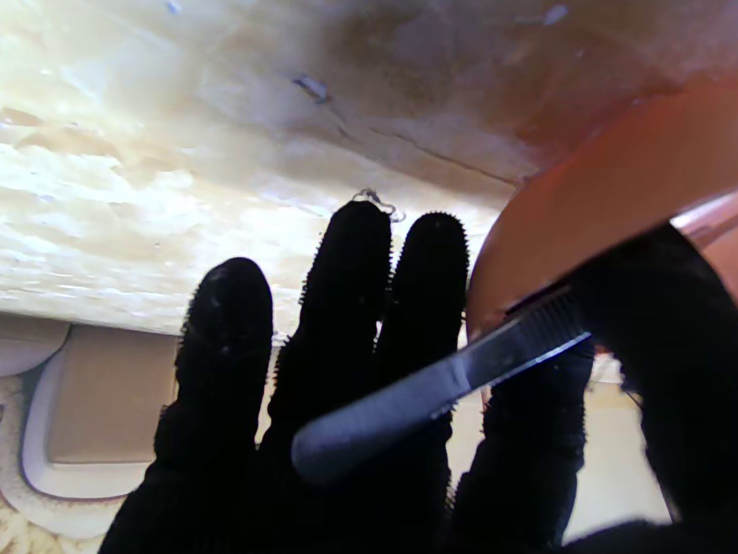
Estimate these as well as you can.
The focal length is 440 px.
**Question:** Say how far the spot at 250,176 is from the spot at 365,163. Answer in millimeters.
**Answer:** Somewhere around 38 mm.

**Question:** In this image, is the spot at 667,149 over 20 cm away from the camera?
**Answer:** no

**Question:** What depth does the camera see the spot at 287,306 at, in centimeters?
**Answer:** Depth: 29.1 cm.

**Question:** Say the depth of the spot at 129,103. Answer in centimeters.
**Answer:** Somewhere near 11.0 cm.

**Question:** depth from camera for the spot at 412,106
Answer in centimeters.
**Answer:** The spot at 412,106 sits about 10.6 cm away.

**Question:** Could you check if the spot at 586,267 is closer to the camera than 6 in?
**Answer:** yes

